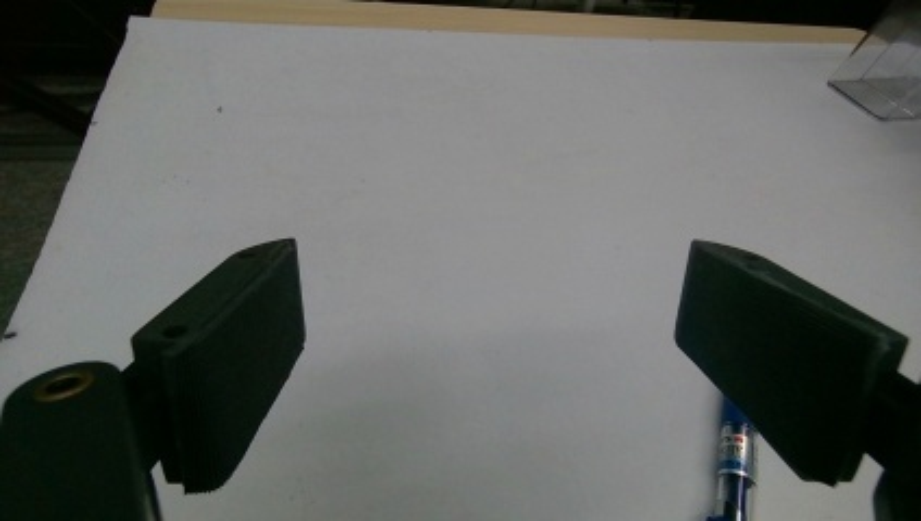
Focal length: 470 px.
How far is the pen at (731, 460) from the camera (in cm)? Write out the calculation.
True size ≈ 1.2 cm
Edge pixels: (719, 459), (753, 464)
Apparent size = √((753 - 719)² + (464 - 459)²) = 34 px
Depth = focal length × true size / apparent size = 470 × 1.2 / 34 = 16.6 cm
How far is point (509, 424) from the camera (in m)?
0.170
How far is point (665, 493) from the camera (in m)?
0.162
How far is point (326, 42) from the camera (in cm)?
33.0
